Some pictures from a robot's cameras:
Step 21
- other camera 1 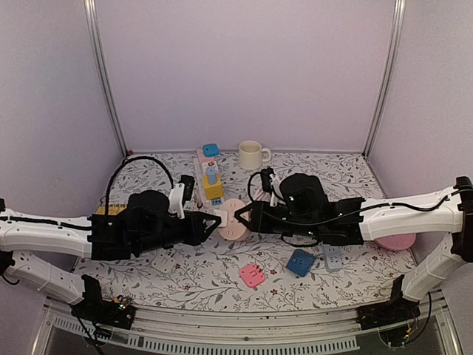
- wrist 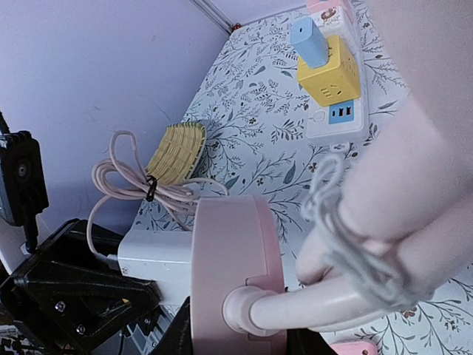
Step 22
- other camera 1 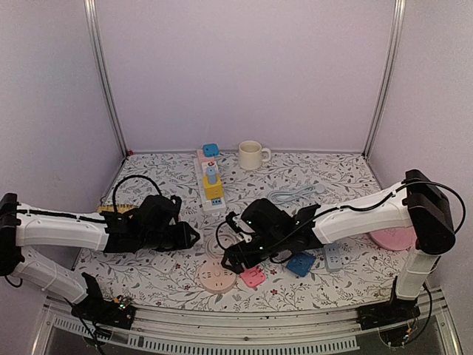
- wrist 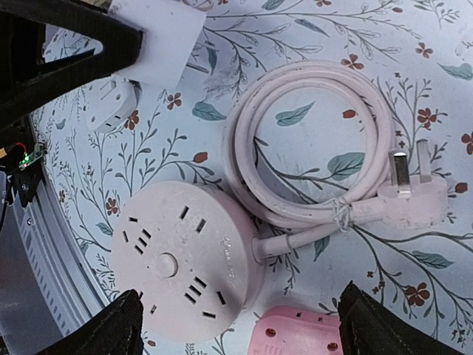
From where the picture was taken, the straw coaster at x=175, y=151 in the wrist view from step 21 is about 22.0 inches away.
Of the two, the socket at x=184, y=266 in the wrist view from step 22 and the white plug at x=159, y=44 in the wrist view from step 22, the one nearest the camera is the white plug.
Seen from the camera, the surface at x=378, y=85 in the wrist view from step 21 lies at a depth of 11.7 inches.
